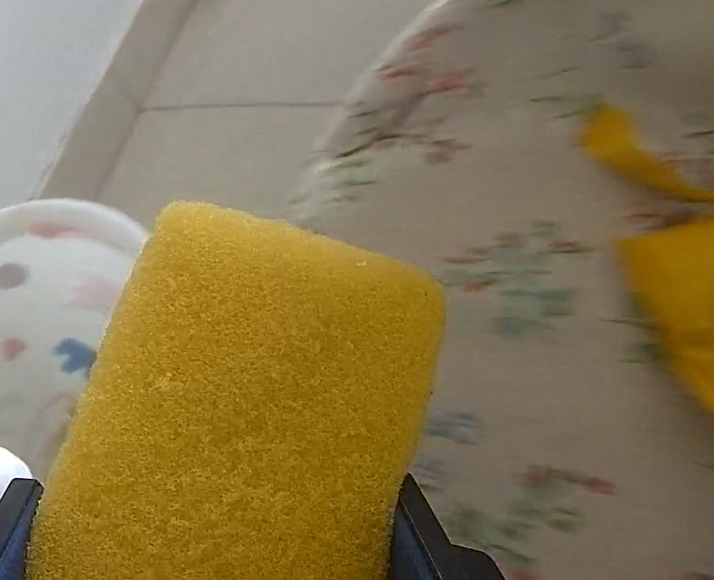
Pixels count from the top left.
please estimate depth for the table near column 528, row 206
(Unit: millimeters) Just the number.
228
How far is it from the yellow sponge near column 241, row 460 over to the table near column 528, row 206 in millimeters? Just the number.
159
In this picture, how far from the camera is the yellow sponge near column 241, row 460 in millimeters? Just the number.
104
